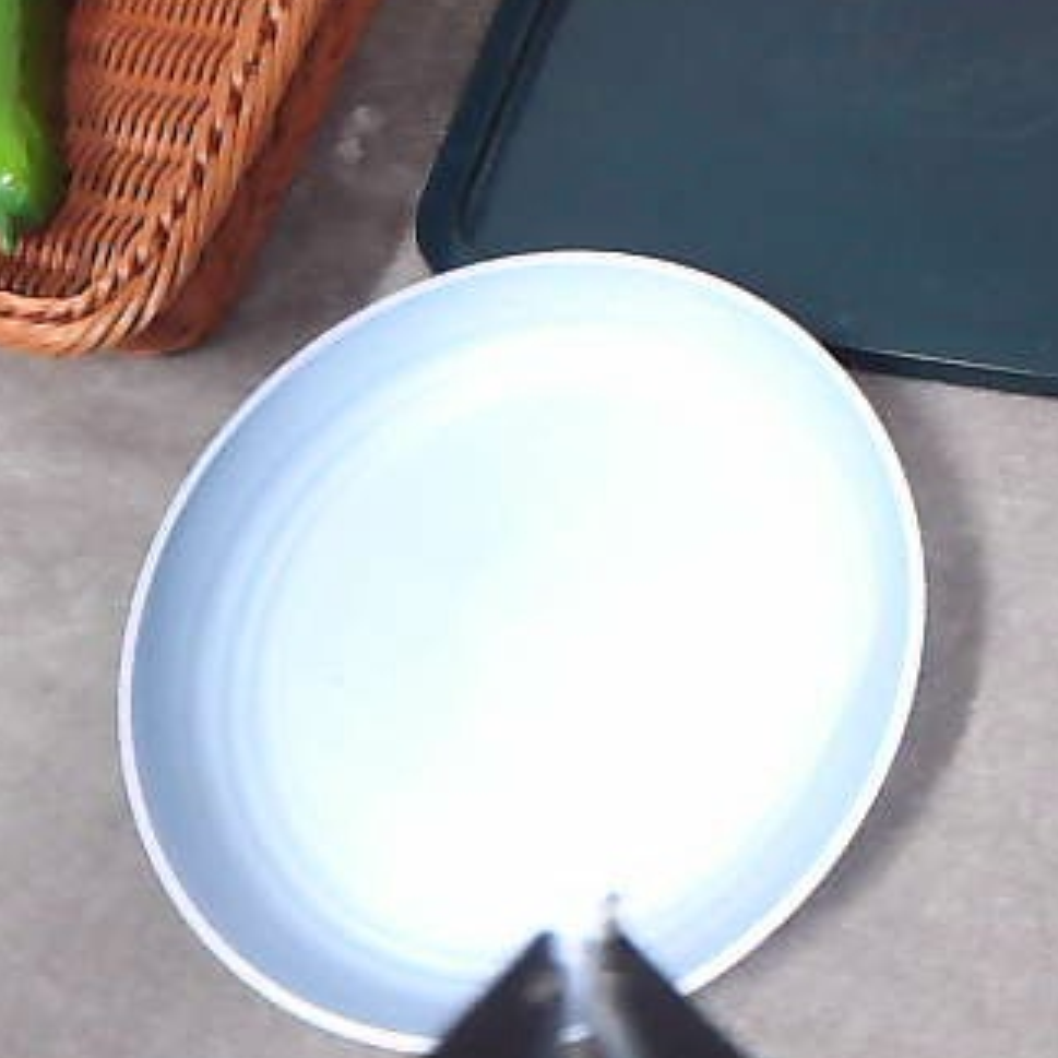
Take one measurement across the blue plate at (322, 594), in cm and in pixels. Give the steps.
Physical span ≈ 16.2 cm
Edge pixels: (436, 281), (582, 916)
Span in the image = √((582 − 436)² + (916 − 281)²) = 652 px
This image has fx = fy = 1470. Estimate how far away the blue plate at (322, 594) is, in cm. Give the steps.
Distance from the camera = focal length × physical span / span in the image = 1470 × 16.2 / 652 = 36.5 cm
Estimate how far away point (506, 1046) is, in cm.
10.4
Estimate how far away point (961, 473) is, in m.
0.345
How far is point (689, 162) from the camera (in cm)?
39.1
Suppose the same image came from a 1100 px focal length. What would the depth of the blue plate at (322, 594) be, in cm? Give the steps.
Distance from the camera = focal length × physical span / span in the image = 1100 × 16.2 / 652 = 27.3 cm
